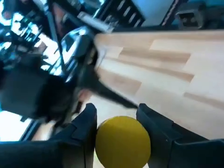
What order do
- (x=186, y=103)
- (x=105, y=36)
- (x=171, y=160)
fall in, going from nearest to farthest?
(x=171, y=160) → (x=186, y=103) → (x=105, y=36)

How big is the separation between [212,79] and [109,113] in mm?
222

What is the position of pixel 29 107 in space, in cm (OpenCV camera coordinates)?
(-7.6, 2.2, 13.3)

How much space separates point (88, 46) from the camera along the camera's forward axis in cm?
18.4

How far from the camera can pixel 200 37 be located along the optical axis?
1.012ft

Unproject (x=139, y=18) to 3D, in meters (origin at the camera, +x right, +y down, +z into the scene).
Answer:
(0.129, -0.312, 0.735)

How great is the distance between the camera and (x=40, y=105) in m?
0.163

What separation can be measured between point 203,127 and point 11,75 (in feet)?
0.850

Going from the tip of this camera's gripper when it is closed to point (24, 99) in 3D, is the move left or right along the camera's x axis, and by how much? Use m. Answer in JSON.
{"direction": "left", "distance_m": 0.081}

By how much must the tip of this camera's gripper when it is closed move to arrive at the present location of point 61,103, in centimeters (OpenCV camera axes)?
(-6.3, 0.3, 6.6)

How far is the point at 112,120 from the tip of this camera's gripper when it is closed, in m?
0.031

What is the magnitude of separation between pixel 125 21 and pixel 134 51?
34.1 centimetres

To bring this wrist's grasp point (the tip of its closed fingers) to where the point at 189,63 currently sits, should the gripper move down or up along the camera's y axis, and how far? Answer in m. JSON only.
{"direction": "up", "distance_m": 0.059}

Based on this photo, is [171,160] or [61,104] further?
[61,104]

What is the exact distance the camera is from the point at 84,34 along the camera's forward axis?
0.187 meters

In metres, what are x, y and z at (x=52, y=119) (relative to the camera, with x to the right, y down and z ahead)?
(-0.070, 0.042, 0.172)

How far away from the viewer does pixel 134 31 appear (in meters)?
0.467

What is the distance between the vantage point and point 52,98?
0.172 m

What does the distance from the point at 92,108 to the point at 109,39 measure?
0.488 meters

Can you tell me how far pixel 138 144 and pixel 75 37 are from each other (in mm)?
537

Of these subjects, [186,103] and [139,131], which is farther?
[186,103]

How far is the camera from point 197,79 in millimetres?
273

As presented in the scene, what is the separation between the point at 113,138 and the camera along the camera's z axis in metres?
0.075

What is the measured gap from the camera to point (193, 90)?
268 mm

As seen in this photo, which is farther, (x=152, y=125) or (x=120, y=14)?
(x=120, y=14)

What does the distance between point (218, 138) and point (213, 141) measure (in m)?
0.219

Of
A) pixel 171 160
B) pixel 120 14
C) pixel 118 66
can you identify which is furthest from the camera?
pixel 120 14
